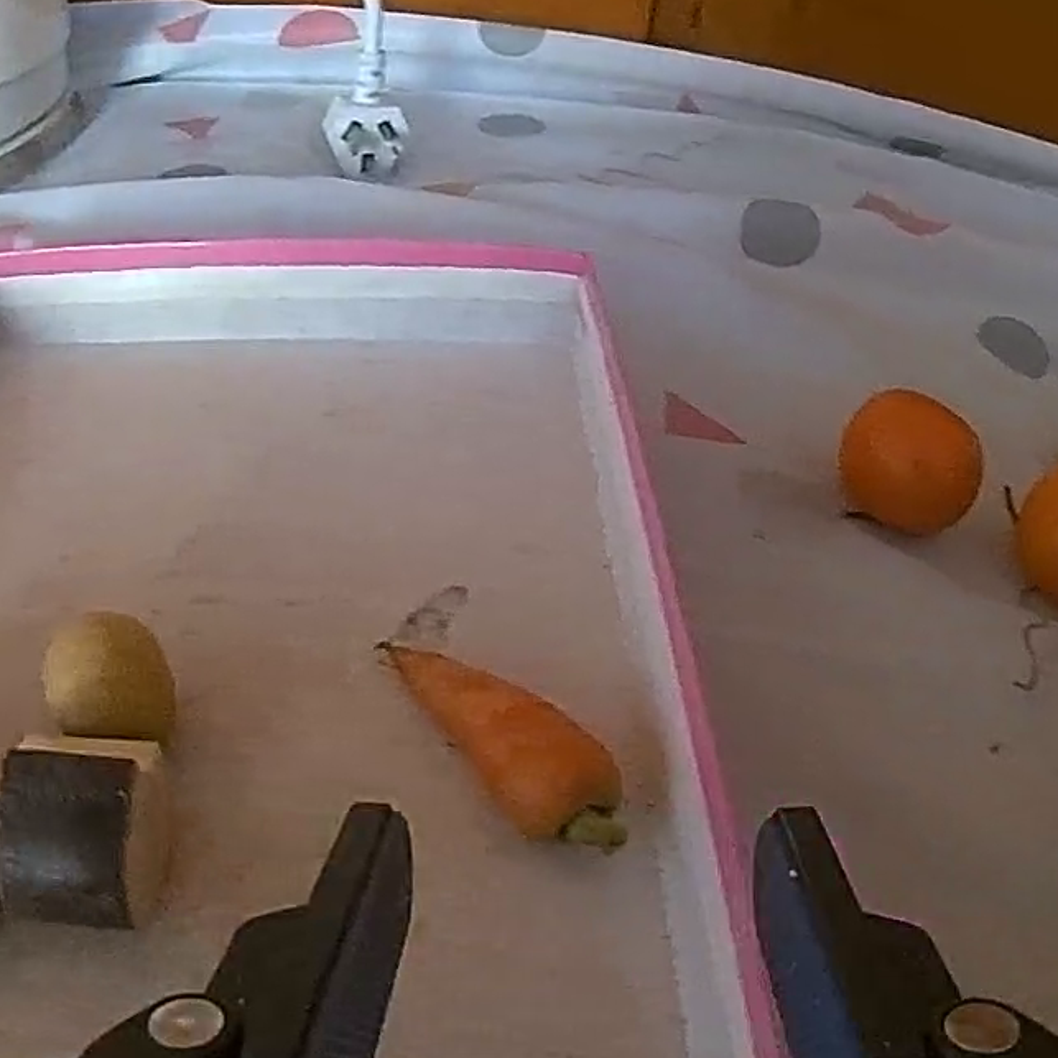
[request] is the carrot thinner than 4 cm across
[reply] Yes.
[request] I need to know which of the carrot and the plug is farther from the camera. Tell me briefly.
[reply] Probably the plug.
[request] Now find how far the yellow fruit at pixel (106, 675) is from the plug at pixel (361, 132). I need it in centimetres. Answer in a sentence.
[reply] They're about 26.5 cm apart.
